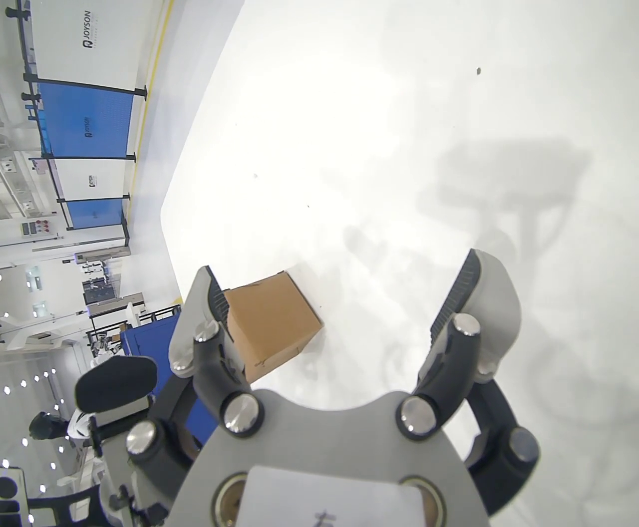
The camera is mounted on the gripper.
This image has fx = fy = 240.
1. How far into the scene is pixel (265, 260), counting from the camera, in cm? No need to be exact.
33 cm
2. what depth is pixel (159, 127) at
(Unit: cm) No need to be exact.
296 cm
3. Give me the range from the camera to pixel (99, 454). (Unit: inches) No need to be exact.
7 in
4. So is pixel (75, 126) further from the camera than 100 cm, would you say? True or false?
true
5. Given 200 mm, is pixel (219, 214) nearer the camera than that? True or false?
false
